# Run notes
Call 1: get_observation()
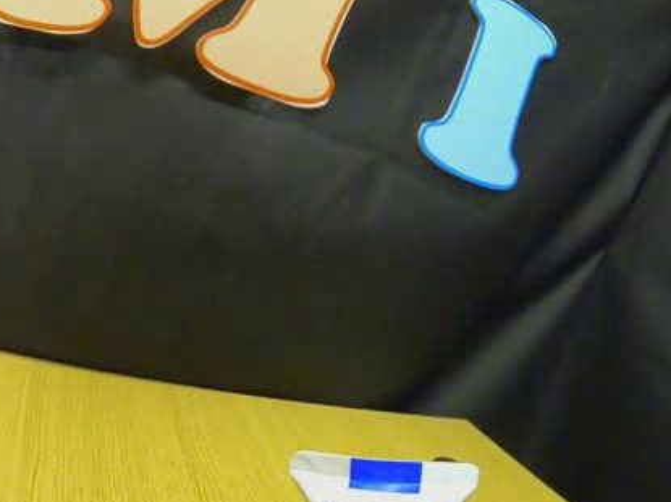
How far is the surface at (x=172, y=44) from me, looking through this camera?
Judging by eye, the surface at (x=172, y=44) is 42 centimeters from the camera.

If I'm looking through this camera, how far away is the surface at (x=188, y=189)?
The z-distance from the camera to the surface at (x=188, y=189) is 46 centimeters.

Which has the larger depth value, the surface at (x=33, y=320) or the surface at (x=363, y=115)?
From the camera's viewpoint, the farther of the surface at (x=33, y=320) and the surface at (x=363, y=115) is the surface at (x=363, y=115).

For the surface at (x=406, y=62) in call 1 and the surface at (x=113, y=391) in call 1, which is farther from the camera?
Depth comparison of the surface at (x=406, y=62) in call 1 and the surface at (x=113, y=391) in call 1: the farther is the surface at (x=406, y=62) in call 1.

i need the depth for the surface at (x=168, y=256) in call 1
The distance from the camera to the surface at (x=168, y=256) in call 1 is 47 centimeters.

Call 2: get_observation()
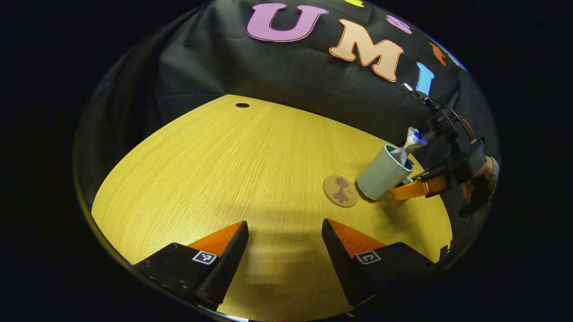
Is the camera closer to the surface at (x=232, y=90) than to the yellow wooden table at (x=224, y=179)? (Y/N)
N

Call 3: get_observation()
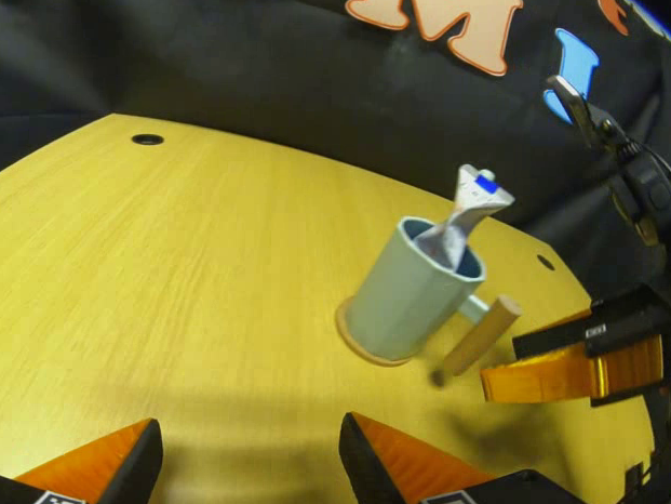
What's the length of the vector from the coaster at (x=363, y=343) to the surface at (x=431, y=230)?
The distance of the coaster at (x=363, y=343) from the surface at (x=431, y=230) is about 10 centimeters.

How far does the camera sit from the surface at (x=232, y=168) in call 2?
The range from the camera to the surface at (x=232, y=168) in call 2 is 25 centimeters.

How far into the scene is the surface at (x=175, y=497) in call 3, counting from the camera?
The camera depth at the surface at (x=175, y=497) in call 3 is 12 centimeters.

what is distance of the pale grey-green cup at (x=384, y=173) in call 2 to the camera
The z-distance from the camera to the pale grey-green cup at (x=384, y=173) in call 2 is 22 centimeters.

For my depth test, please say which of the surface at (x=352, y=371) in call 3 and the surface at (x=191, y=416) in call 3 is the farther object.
Of the surface at (x=352, y=371) in call 3 and the surface at (x=191, y=416) in call 3, the more distant from the viewpoint is the surface at (x=352, y=371) in call 3.

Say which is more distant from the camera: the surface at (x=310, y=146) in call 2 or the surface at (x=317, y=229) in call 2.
Between the surface at (x=310, y=146) in call 2 and the surface at (x=317, y=229) in call 2, the one lying at greater depth is the surface at (x=310, y=146) in call 2.

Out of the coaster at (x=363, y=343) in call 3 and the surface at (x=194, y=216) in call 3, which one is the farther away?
Between the coaster at (x=363, y=343) in call 3 and the surface at (x=194, y=216) in call 3, the more distant from the lens is the surface at (x=194, y=216) in call 3.

